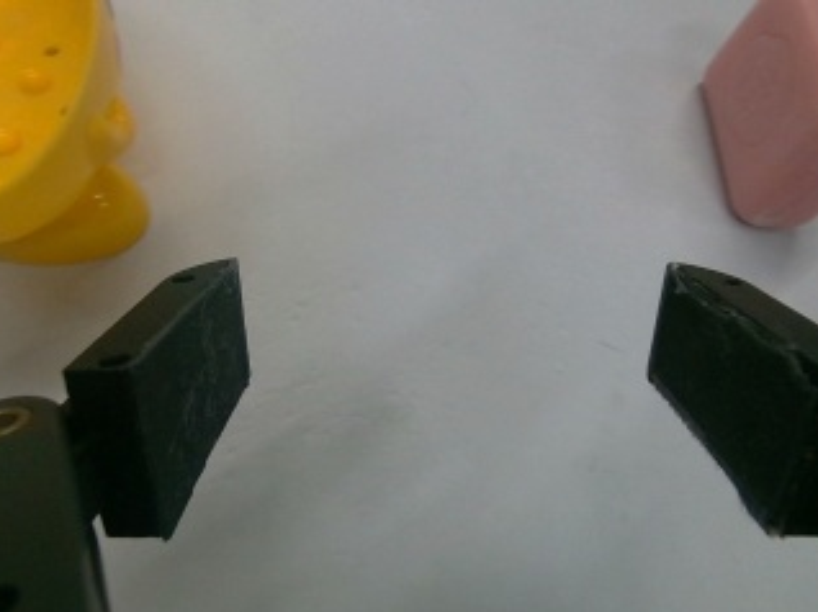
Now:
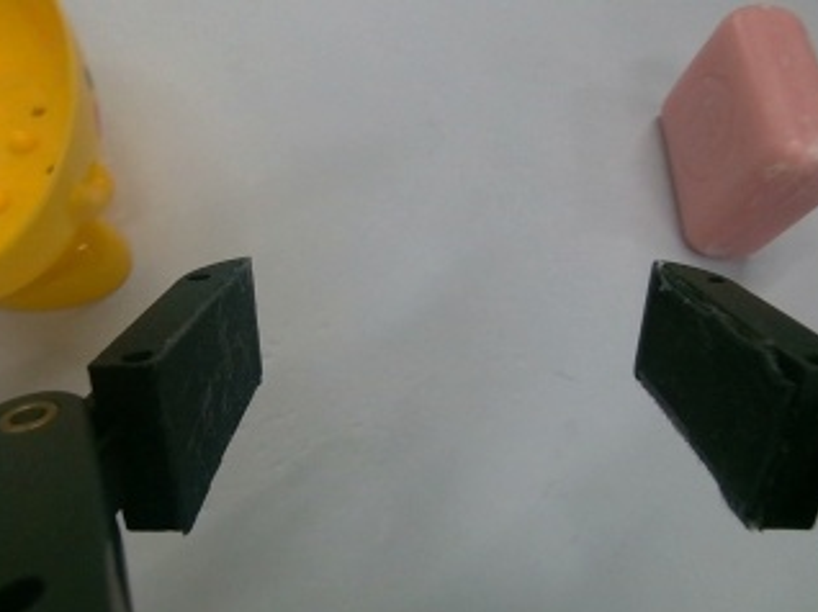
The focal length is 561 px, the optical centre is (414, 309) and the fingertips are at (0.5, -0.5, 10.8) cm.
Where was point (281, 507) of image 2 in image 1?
[295, 481]
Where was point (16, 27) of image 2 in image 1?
out of view
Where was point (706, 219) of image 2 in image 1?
[755, 187]
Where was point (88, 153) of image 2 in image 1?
[109, 87]
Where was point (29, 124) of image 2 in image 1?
[42, 63]
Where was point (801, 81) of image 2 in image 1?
out of view
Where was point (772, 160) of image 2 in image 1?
out of view
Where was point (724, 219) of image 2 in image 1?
[776, 186]
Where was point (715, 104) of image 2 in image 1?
[770, 63]
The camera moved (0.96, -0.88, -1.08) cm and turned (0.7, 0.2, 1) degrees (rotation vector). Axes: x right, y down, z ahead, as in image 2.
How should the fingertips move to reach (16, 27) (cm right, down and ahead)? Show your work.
In image 1: out of view, so can't triangulate
Estimated depth ≈ 16.6 cm
Right of the camera ≈ -11.9 cm
Down from the camera ≈ -8.5 cm
From the fingertips = (right, down, depth) - fingertips = (-11.9, -8.5, 16.6) - (0.5, -0.5, 10.8) = (-12.4, -8.0, 5.8) cm
Would the fingertips close on that exact spot? no
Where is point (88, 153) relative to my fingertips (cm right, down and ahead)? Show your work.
In image 1: (109, 87)
Lens distortion: small
Corrected for the turn = (109, 87) rotated by (-0.7, -0.2, -1) degrees = (104, 100)
Shift in y = 100 - 153 = -53 px
Pixels from centre = 100 - 309 = -209 px
Depth = (focal length · move down - pixels from centre · move ahead) / shift = (561 · (-0.88) - (-209) · (-1.08)) / (-53) = (-493.68 - 225.72) / (-53) = -719.4 / (-53) = 13.6 cm
Right of the camera = (x - centre x) · depth / focal length = (88 - 414) · 13.6 / 561 = -7.9 cm
Down from the camera = (y - centre y) · depth / focal length = (153 - 309) · 13.6 / 561 = -3.8 cm
From the fingertips = (right, down, depth) - fingertips = (-7.9, -3.8, 13.6) - (0.5, -0.5, 10.8) = (-8.4, -3.3, 2.8) cm
Would the fingertips close on that exact spot? no
